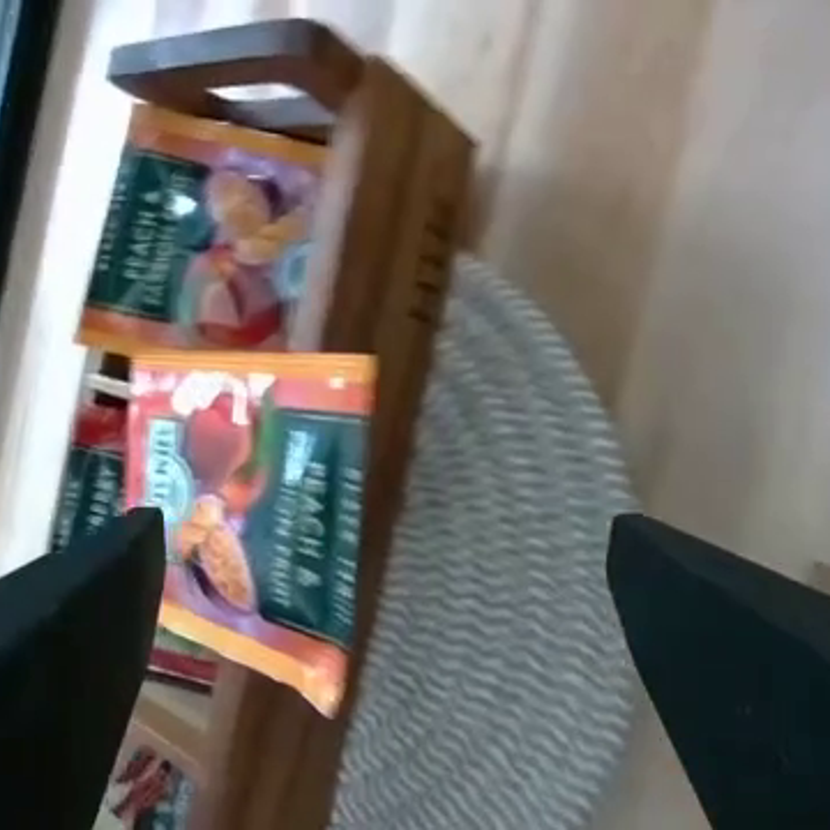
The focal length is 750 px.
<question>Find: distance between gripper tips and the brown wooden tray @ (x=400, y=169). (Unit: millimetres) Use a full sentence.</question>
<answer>The gap from the gripper tips to the brown wooden tray @ (x=400, y=169) is around 98 millimetres.</answer>
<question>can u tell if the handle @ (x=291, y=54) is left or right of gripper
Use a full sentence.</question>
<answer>The lateral correction needed for the handle @ (x=291, y=54) is to the left.</answer>
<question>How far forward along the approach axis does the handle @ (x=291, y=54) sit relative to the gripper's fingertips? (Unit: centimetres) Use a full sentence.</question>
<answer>For the fingertips to be even with the handle @ (x=291, y=54), the arm must advance 6.9 centimetres.</answer>
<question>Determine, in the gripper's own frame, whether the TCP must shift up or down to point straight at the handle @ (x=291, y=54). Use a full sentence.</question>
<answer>To aim directly at the handle @ (x=291, y=54), the end effector must shift, in its own frame, up.</answer>
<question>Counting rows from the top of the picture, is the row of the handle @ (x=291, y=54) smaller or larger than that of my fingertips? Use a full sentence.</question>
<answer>The row number is smaller for the handle @ (x=291, y=54).</answer>
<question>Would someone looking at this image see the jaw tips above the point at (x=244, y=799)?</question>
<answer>Yes.</answer>
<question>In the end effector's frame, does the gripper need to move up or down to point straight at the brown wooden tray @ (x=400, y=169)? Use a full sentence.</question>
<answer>In the gripper frame, the vertical direction toward the brown wooden tray @ (x=400, y=169) is up.</answer>
